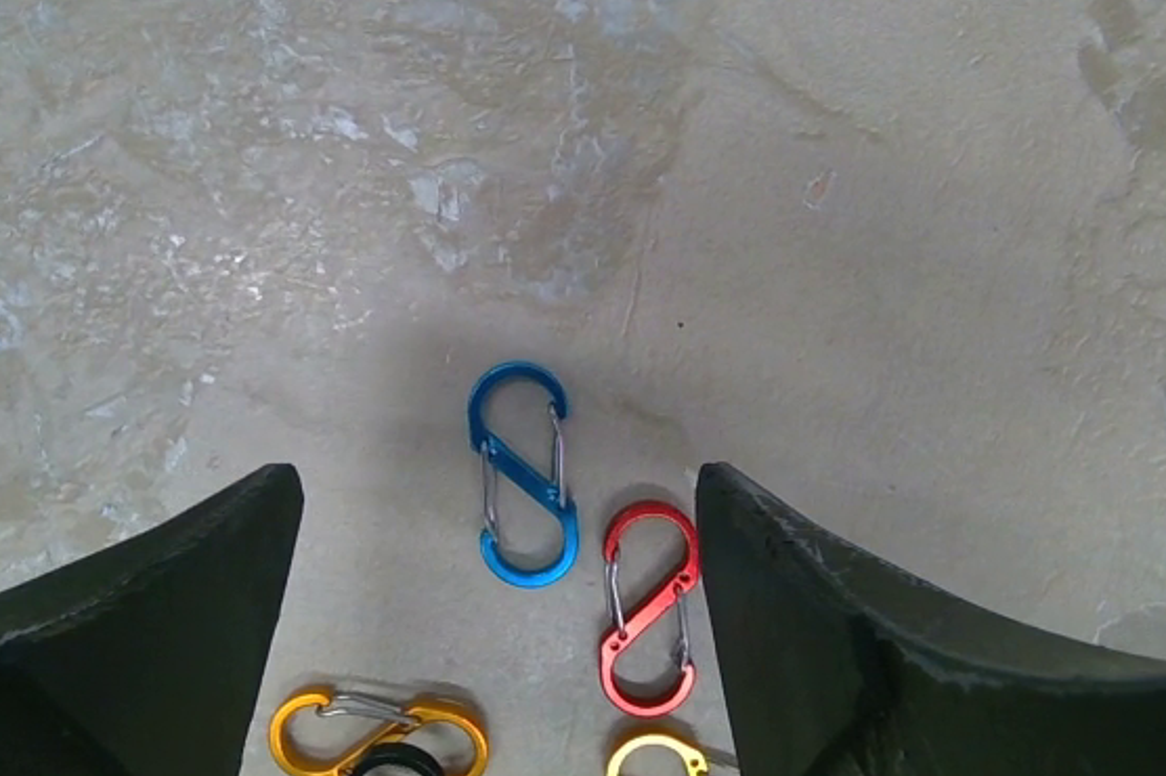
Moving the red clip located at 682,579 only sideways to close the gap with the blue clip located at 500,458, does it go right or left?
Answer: Left.
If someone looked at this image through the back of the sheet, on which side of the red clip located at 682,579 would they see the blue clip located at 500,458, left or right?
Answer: Right.
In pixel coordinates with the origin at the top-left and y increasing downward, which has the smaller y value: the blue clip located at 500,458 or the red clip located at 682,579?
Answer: The blue clip.
